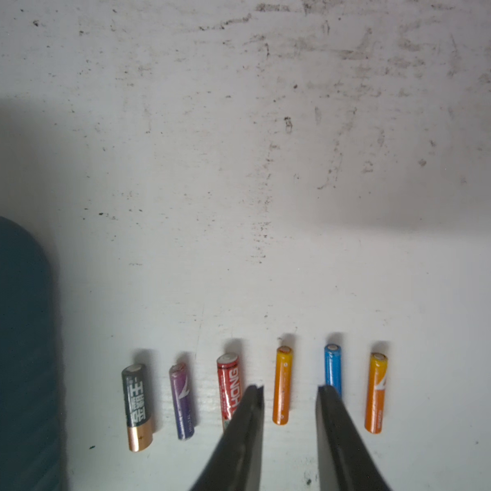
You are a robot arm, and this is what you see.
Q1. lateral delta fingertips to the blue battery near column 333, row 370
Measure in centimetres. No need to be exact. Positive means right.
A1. 3

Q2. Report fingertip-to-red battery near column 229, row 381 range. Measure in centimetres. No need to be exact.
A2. 8

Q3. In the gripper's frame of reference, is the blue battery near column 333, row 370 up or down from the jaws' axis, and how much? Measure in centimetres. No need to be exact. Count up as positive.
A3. -5

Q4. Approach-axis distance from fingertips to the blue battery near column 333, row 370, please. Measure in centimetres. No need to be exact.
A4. 5

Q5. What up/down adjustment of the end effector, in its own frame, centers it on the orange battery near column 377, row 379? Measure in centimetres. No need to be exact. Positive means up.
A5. -5

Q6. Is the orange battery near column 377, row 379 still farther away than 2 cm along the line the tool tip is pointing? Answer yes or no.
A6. yes

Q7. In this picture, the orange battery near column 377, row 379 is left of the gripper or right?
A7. right

